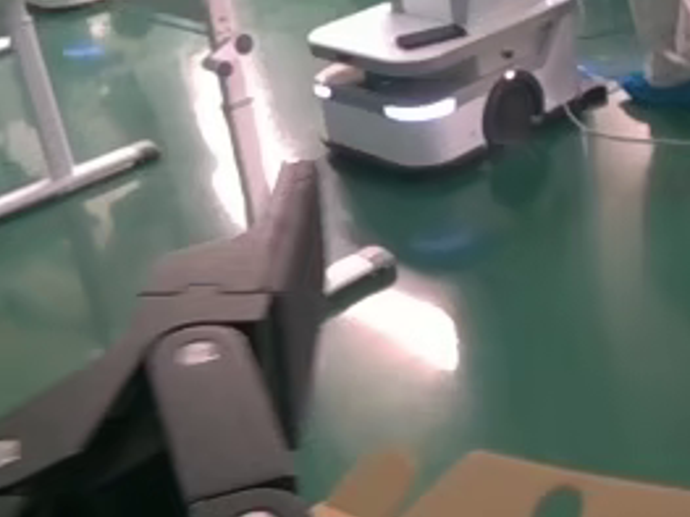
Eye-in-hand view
camera-nearest of the point at column 570, row 164 and the point at column 515, row 394 ... The point at column 515, row 394
camera-nearest of the point at column 641, row 305 and the point at column 591, row 116 ... The point at column 641, row 305
camera-nearest of the point at column 588, row 355 and the point at column 27, row 240 ... The point at column 588, row 355
depth reading for the point at column 573, row 397 ... 1.6 m
Euclidean distance the point at column 573, row 397 to the point at column 570, row 164 ... 0.8 m
spatial distance the point at column 591, row 116 to the point at column 515, row 394 ... 1.0 m
point-to-point distance the point at column 641, row 305–the point at column 27, row 240 ... 1.3 m
